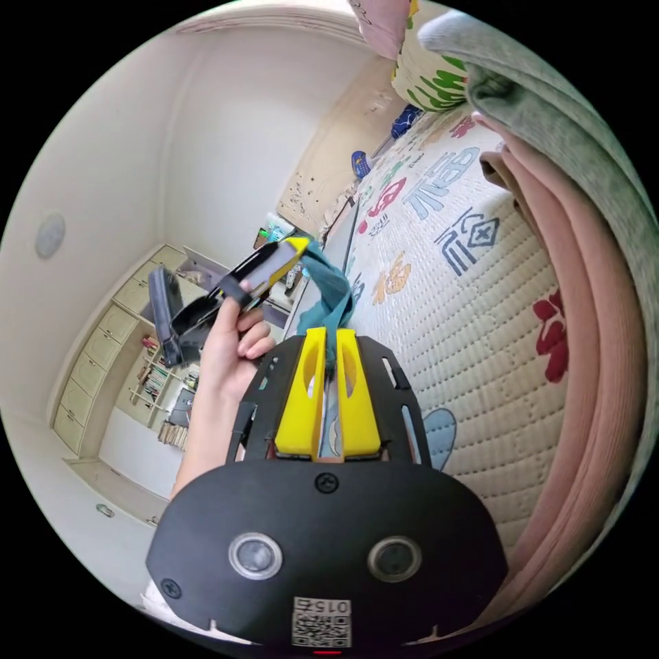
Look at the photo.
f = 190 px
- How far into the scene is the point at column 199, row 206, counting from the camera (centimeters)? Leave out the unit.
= 219.2
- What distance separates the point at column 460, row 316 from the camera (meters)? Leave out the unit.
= 0.131
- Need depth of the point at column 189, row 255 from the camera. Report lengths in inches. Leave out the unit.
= 116.4
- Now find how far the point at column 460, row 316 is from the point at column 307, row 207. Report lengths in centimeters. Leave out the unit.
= 248.2
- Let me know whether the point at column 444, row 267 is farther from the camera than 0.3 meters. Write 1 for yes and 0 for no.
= 0
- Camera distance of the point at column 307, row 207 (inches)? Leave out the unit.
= 81.0
